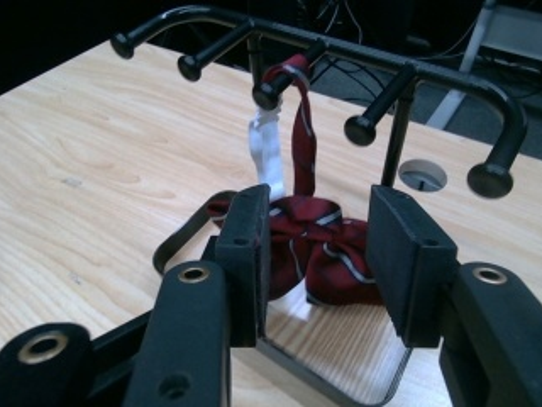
please estimate depth for the white tag at pixel (266,153)
A rough figure will do.
20 centimetres
From the spot at pixel (176,238), how far is the white tag at pixel (266,153)? A rough figure will do.
14 centimetres
Next: depth of the spot at pixel (139,165) minus depth of the spot at pixel (176,238). A rough figure will do.
10 centimetres
